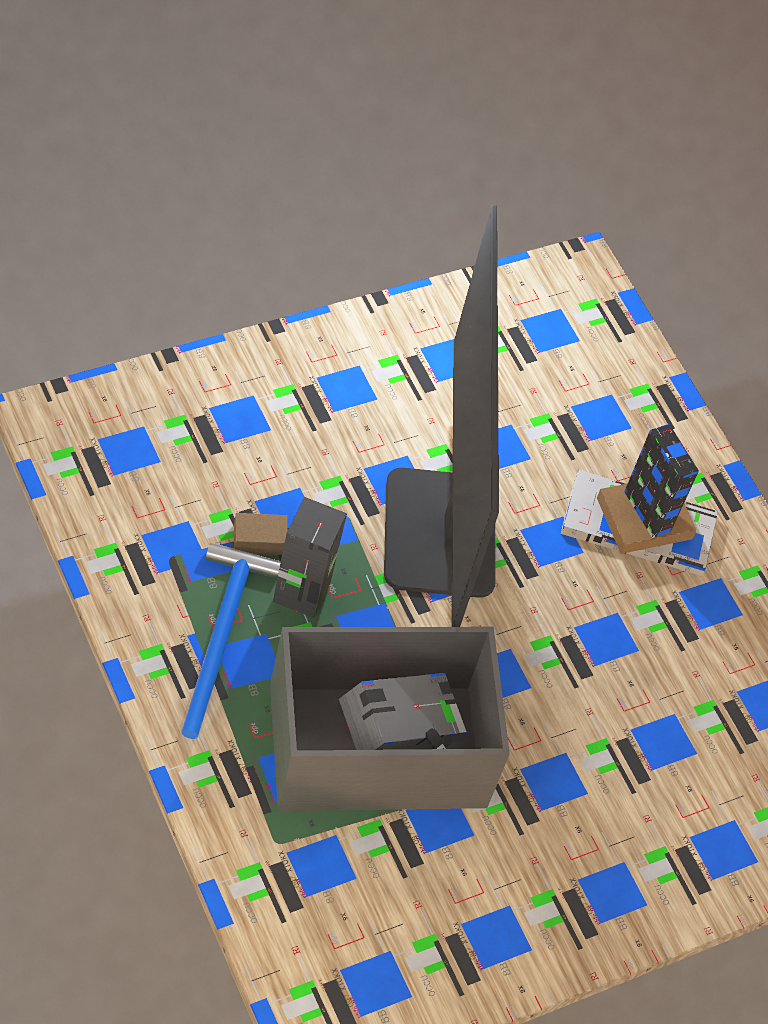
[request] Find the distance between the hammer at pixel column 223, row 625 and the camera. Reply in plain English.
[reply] The hammer at pixel column 223, row 625 is at a depth of 331 centimetres.
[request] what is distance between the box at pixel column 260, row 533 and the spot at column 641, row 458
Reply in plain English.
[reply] Measured in 3D, the distance from the box at pixel column 260, row 533 to the spot at column 641, row 458 is 58 centimetres.
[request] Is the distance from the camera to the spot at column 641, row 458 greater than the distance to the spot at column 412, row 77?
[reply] no
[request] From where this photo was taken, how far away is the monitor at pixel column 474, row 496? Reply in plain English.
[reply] The picture puts the monitor at pixel column 474, row 496 at a depth of 313 centimetres.
